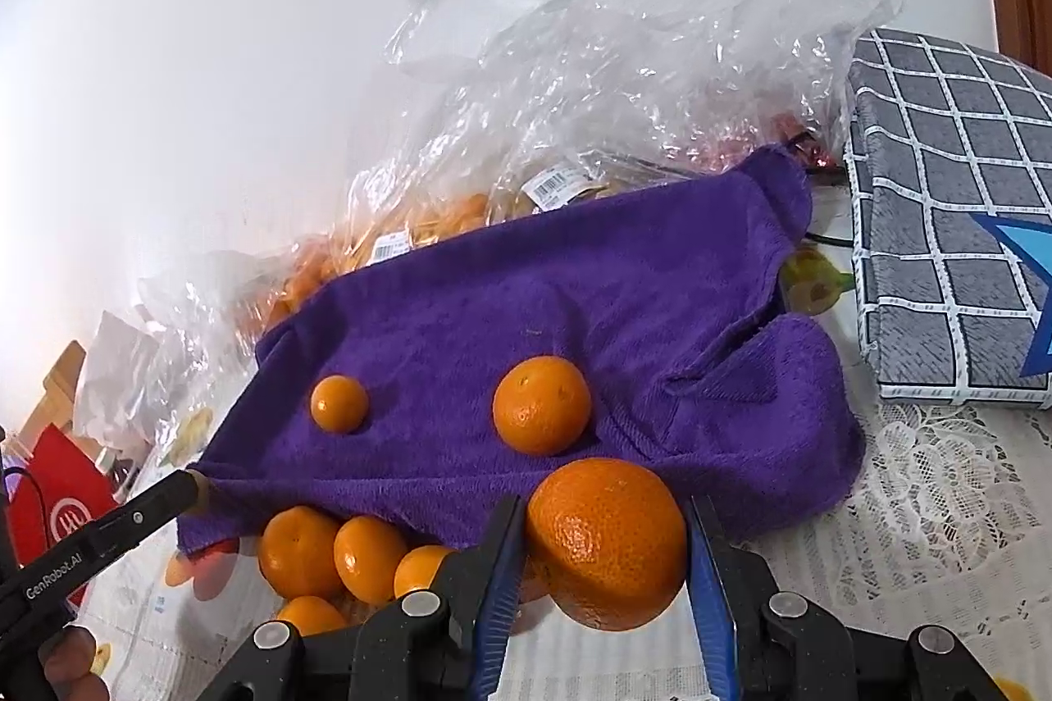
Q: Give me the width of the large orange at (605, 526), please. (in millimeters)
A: It measures about 34 millimeters.
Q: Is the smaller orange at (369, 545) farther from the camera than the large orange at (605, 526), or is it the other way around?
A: The more distant is the smaller orange.
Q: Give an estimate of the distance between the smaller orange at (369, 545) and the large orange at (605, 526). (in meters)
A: Looks like 0.113 meters.
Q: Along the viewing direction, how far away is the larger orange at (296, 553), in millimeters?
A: 168 millimeters.
